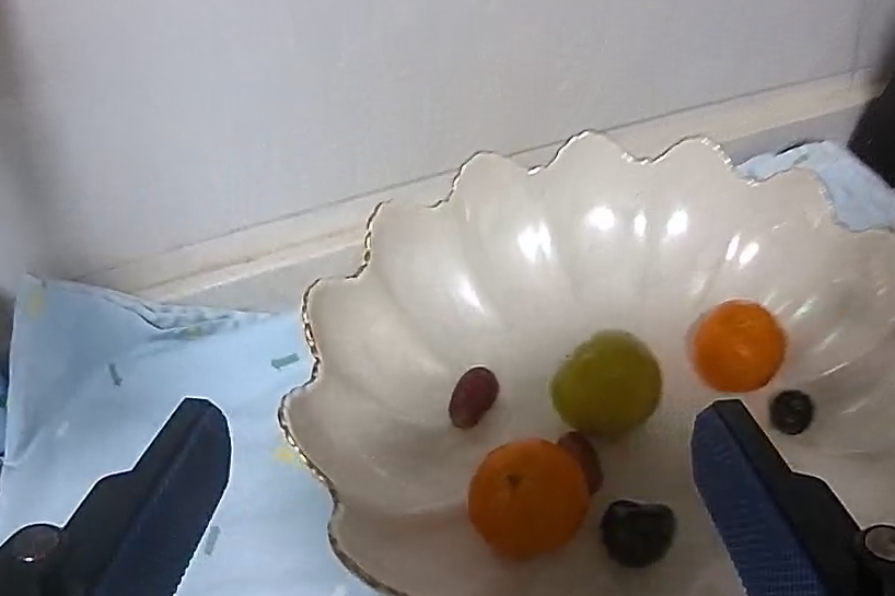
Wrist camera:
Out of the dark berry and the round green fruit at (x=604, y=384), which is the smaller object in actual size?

dark berry

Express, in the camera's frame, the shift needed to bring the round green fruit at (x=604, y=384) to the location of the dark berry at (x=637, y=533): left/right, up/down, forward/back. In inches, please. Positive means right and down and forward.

[0.3, 2.0, -1.4]

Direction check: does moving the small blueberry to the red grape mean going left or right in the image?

left

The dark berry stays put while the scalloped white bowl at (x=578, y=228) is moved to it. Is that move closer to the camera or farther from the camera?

closer

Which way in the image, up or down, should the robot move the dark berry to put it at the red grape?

up

